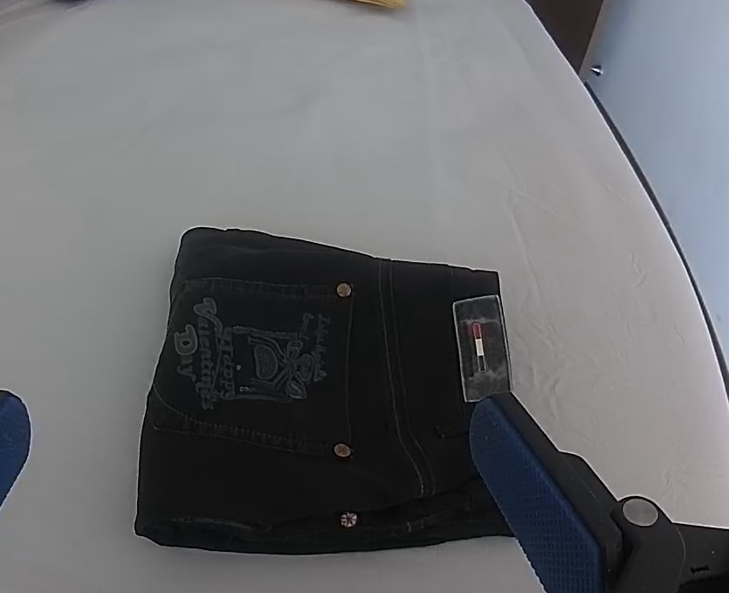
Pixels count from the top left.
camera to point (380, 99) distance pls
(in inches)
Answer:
approximately 29.5 inches
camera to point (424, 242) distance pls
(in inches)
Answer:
approximately 21.8 inches
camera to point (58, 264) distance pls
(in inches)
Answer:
approximately 17.1 inches
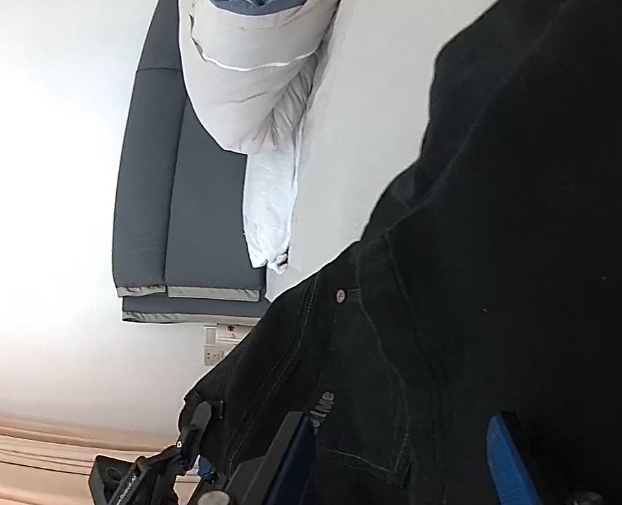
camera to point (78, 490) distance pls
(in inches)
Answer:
approximately 52.3 inches
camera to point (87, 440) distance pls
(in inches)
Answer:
approximately 63.2 inches
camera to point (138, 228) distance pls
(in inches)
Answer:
approximately 63.6 inches
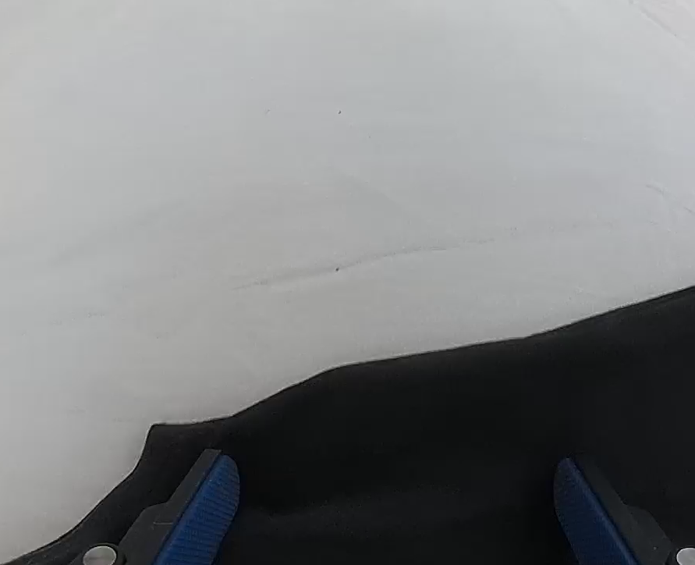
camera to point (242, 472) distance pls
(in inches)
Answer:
approximately 4.4 inches
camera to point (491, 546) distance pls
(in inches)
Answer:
approximately 4.0 inches
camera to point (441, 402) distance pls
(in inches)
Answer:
approximately 4.7 inches
